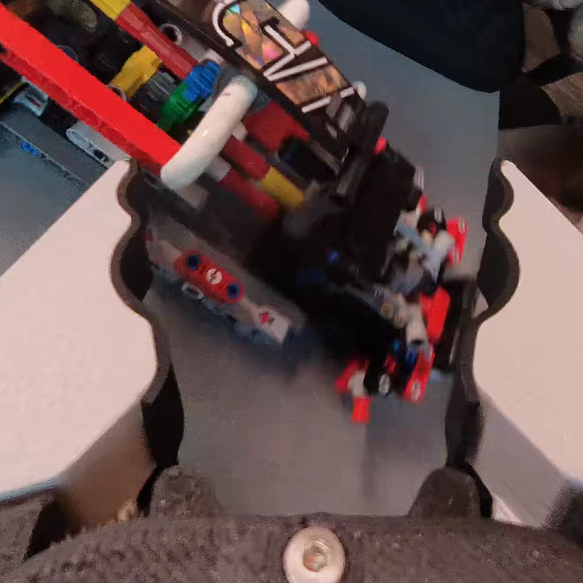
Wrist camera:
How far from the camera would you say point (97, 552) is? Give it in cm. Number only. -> 5.7
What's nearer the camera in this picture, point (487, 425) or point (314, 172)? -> point (487, 425)
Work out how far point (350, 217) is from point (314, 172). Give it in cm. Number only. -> 1.7
